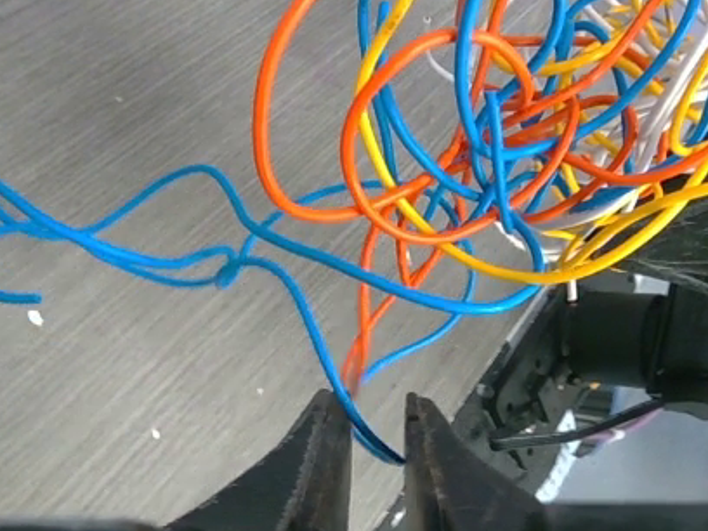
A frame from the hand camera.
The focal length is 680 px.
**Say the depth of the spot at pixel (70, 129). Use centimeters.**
23.8 cm

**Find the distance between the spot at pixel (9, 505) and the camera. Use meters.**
0.221 m

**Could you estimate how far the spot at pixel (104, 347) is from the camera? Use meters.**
0.245 m

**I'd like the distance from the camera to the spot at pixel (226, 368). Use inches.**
11.0 in

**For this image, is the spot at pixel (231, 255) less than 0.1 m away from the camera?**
No

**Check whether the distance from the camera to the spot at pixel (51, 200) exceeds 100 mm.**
Yes

